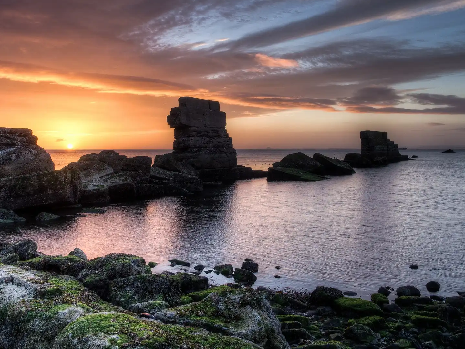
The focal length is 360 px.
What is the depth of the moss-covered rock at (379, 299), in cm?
574.2
